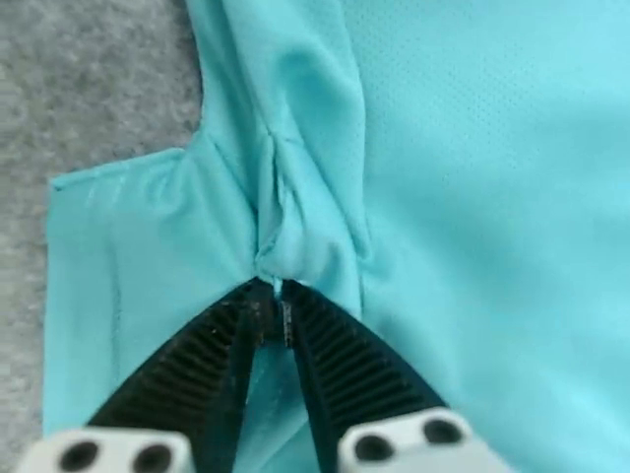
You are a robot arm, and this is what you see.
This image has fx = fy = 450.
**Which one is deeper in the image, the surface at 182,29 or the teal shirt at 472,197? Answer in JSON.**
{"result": "teal shirt at 472,197"}

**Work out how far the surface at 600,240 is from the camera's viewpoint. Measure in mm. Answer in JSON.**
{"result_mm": 129}

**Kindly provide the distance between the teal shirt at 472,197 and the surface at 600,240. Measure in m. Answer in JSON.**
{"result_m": 0.042}

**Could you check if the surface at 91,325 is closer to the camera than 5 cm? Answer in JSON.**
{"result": false}

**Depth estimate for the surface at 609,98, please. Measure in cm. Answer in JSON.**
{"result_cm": 11.2}

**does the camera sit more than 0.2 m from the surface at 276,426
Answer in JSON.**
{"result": false}

